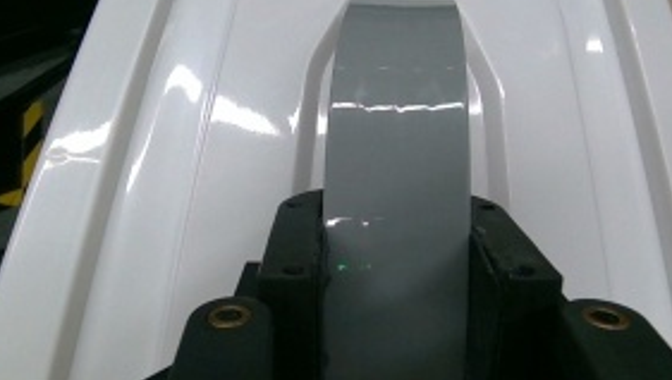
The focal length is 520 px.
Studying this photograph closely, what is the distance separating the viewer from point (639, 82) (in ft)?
0.461

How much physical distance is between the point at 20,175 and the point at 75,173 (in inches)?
55.46

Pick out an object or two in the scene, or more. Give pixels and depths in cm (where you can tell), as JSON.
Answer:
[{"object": "grey handle", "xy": [393, 221]}, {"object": "white lid", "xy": [144, 163], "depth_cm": 11.8}]

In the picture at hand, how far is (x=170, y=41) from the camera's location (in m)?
0.140

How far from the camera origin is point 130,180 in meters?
0.115

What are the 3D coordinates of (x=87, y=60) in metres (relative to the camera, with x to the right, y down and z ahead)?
(-0.059, -0.030, 0.124)

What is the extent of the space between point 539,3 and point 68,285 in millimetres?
153

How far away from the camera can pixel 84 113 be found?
0.378ft

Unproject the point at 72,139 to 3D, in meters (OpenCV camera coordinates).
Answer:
(-0.056, -0.011, 0.111)

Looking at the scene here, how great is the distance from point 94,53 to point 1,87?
5.488ft

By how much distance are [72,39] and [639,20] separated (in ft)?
5.562

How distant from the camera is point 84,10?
4.965 feet

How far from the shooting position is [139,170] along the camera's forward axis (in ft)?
0.383

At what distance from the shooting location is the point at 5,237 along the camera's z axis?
1.208 m

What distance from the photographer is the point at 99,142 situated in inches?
4.37
